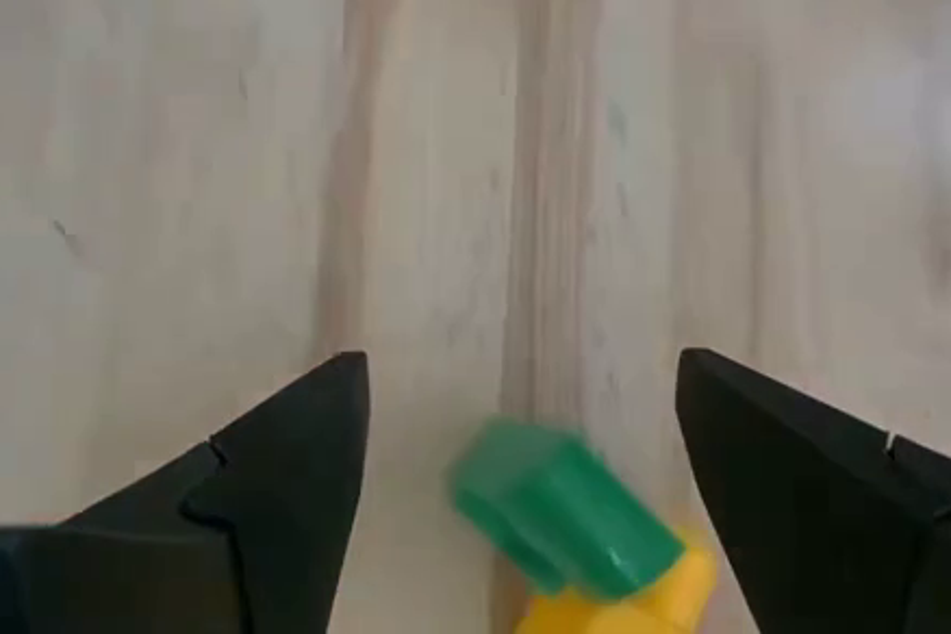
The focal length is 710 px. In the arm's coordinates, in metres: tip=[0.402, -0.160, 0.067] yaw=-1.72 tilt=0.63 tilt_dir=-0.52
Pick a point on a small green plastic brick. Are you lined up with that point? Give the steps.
Small green plastic brick: pixel (561, 509)
Where the gripper would land if it went straight down: (423, 390)
Gap right in the image: about 0.017 m
Gap up in the image: about -0.023 m
Image right, in the arm's axes = (cos(yaw), sin(yaw)) = (cos(-1.72), sin(-1.72)) = (-0.149, -0.989)
Image up, in the arm's axes = (-sin(yaw), cos(yaw)) = (0.989, -0.149)
Move = gap right * image right + gap up * image up = 0.017 * (-0.149, -0.989) + (-0.023) * (0.989, -0.149) = (-0.025, -0.013) m
Goal = tip + move = (0.402, -0.160) + (-0.025, -0.013) = (0.377, -0.173) m
Length of the move = sqrt((-0.025)^2 + (-0.013)^2) = 0.028 m
Lined up (within 0.02 m)? 0.028 >= 0.02, so no
